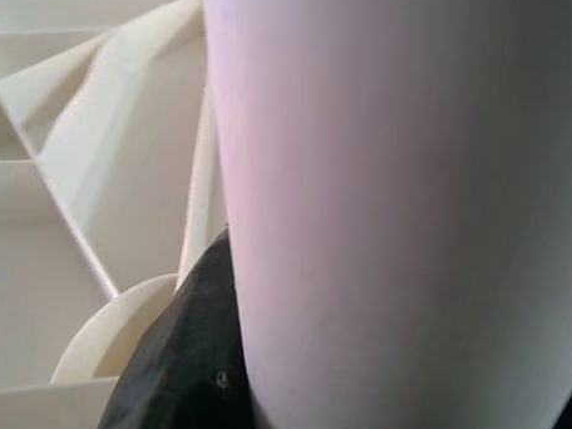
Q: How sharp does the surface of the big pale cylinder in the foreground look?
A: Soft and blurry
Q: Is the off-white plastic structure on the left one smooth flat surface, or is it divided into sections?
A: It is divided into sections by raised ribs.
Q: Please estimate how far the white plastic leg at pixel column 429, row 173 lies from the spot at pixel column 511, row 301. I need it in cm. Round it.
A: about 2 centimeters
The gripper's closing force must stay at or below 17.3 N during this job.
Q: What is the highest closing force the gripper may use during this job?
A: The gripper may use at most 17.3 N of closing force.
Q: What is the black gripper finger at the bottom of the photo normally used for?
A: It is used for grasping and holding objects.
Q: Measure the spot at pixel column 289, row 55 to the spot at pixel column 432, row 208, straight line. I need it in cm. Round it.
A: about 2 centimeters
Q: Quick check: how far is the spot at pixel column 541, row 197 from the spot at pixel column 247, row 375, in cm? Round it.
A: about 4 centimeters
